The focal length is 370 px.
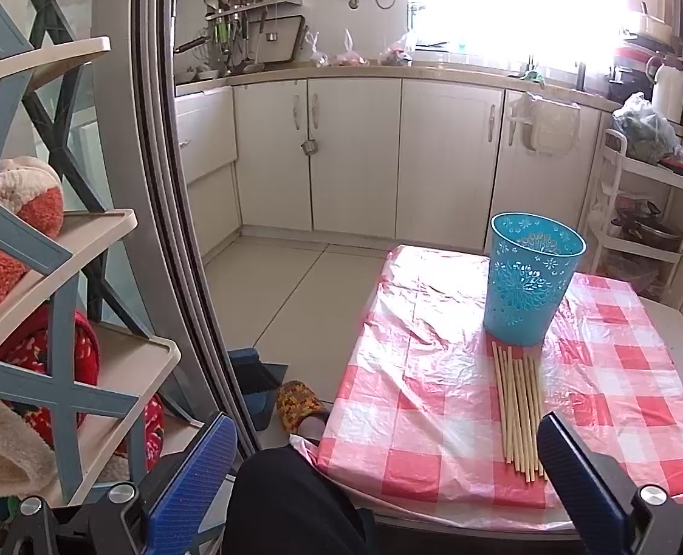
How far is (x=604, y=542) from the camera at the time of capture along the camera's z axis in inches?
2.03

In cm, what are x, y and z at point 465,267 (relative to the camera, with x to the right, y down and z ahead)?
(23.1, -2.1, 67.2)

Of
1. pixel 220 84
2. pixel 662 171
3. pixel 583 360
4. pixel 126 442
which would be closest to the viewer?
pixel 126 442

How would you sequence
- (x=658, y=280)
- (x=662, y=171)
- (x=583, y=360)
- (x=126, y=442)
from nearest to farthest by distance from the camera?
(x=126, y=442) → (x=583, y=360) → (x=662, y=171) → (x=658, y=280)

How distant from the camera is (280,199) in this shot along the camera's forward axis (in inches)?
64.53

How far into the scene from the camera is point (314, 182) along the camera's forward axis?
60.93 inches

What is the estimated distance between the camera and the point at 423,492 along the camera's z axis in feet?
1.010

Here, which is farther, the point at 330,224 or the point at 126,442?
the point at 330,224

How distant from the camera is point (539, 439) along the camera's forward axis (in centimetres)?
9.7

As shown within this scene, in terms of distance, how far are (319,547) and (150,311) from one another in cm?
39.3

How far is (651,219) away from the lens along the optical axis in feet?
3.218

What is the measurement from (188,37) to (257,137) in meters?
0.945

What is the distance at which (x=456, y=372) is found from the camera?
0.449m

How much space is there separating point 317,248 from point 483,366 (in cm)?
127.2

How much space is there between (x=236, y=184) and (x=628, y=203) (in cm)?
164.9

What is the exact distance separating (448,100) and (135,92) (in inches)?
45.14

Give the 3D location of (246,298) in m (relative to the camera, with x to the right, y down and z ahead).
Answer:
(-0.359, 0.073, 1.378)

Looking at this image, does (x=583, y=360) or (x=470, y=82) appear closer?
(x=583, y=360)

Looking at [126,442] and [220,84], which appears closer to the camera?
[126,442]

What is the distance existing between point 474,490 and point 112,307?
455 millimetres

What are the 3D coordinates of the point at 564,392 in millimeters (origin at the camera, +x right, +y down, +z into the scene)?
(284, 144, 402)

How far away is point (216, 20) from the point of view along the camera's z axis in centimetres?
160.1

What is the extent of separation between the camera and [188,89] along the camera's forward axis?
116.7cm
